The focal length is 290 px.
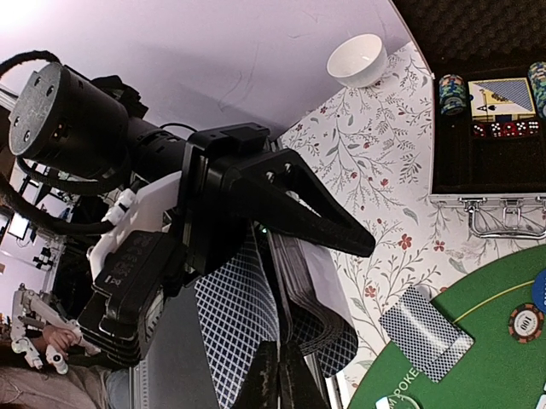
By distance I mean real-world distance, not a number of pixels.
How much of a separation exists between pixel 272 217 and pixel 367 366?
27.6 cm

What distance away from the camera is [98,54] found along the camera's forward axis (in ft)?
1.543

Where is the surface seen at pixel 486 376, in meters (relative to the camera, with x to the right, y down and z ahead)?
(0.215, 0.176, 0.203)

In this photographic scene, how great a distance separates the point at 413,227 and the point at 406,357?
161mm

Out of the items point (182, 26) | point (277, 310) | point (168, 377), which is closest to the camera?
point (277, 310)

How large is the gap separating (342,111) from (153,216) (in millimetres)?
471

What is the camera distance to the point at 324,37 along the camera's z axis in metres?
0.520

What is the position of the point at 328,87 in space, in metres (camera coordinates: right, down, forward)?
(0.122, -0.258, 0.609)

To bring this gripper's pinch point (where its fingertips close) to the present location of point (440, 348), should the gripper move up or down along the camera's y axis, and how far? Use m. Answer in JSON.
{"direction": "down", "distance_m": 0.103}

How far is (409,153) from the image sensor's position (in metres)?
0.387

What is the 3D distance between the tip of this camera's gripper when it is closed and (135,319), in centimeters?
5.0

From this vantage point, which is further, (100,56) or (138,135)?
(100,56)

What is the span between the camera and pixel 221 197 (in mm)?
134

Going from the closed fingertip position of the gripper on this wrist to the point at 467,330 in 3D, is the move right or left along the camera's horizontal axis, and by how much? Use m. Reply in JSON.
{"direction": "right", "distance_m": 0.203}

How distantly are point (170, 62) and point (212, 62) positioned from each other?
0.086 metres

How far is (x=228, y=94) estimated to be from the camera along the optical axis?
1.957 feet

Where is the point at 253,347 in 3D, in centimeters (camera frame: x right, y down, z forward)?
(-1.0, 6.8, 12.6)

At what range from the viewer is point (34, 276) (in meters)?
2.755

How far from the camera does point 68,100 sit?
115 mm

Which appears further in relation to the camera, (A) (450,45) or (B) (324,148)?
(B) (324,148)

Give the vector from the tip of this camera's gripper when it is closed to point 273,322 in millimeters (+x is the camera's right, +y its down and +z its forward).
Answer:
(-2, -3, 20)

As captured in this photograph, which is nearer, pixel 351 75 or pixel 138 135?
pixel 138 135

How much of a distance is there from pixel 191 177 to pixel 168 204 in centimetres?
1.9

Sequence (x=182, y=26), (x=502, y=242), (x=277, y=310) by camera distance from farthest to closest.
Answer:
(x=182, y=26) → (x=502, y=242) → (x=277, y=310)

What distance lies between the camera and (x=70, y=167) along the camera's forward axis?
0.139m

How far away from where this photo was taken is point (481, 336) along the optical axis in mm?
227

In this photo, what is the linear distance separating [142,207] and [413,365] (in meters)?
0.305
